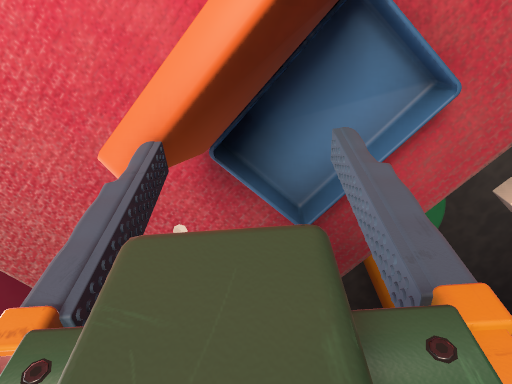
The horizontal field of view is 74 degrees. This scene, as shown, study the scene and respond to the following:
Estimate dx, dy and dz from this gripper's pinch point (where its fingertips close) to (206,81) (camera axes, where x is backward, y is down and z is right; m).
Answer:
(0.012, -0.030, -0.019)

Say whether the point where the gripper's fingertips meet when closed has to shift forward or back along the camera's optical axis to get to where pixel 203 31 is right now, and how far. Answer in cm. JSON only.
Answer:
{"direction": "back", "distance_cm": 1.9}

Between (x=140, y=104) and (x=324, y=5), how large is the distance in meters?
0.14

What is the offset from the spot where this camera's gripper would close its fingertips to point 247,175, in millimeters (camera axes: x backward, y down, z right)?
(-151, 5, -4)

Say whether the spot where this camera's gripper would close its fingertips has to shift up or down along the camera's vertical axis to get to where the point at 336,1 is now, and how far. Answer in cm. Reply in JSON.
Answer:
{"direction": "up", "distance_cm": 11.0}

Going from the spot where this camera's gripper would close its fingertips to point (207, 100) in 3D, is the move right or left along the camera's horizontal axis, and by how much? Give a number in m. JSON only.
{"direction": "left", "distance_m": 0.021}

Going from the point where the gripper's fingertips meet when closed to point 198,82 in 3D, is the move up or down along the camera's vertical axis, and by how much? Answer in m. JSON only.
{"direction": "up", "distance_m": 0.029}

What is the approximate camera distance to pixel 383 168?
0.411 ft

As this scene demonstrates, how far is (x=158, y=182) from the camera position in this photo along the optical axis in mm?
151

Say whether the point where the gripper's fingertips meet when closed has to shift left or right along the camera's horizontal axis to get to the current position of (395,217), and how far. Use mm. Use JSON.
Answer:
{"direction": "right", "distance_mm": 45}

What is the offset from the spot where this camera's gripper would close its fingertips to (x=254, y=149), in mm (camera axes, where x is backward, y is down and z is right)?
(-162, -21, 2)

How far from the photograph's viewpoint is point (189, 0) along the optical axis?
10.90 inches

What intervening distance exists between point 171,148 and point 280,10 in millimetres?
91

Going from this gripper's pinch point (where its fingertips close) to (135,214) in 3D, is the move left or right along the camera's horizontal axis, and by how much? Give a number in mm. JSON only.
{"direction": "left", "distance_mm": 40}

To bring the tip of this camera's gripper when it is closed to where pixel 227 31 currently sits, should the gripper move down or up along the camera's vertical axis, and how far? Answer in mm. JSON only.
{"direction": "up", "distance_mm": 49}

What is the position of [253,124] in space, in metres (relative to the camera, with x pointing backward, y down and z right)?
(-0.319, -0.063, -0.002)

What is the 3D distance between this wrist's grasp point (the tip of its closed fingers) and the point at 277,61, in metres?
0.10

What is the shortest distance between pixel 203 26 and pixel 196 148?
10.8cm

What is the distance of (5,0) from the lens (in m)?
0.28

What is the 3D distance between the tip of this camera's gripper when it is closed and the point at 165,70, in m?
0.05
